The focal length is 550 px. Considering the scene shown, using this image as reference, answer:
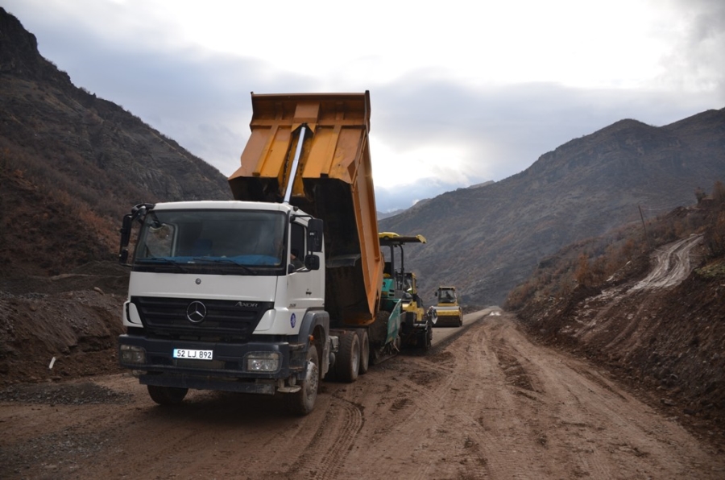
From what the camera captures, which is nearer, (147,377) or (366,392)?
(147,377)

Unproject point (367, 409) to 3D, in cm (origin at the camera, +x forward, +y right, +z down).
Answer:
(802, 8, 248)

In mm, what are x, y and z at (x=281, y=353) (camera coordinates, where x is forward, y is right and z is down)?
(6398, -946, 1322)

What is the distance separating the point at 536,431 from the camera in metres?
6.82

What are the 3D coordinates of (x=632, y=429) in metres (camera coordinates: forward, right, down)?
(6.95, 3.43, 2.41)

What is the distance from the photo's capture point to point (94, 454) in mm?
5504

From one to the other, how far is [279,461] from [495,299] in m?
62.7

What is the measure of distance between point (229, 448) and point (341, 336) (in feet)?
13.5

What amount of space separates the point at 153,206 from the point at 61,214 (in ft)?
71.3

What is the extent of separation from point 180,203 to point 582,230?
2901 inches

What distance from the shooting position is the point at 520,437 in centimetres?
652

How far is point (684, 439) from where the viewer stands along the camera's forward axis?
21.4 feet

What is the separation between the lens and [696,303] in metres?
12.5

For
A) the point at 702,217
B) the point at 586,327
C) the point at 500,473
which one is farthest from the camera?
the point at 702,217

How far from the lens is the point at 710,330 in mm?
10258

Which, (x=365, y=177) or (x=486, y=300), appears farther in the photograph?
(x=486, y=300)

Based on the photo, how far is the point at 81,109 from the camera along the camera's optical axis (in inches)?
1735

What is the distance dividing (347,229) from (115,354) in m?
5.96

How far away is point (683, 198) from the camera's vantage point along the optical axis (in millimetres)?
74750

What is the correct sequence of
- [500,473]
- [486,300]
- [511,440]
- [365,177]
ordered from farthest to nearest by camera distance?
[486,300] > [365,177] > [511,440] > [500,473]

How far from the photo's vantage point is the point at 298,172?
30.6ft

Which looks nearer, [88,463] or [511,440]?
[88,463]

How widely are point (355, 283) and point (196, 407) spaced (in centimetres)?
363
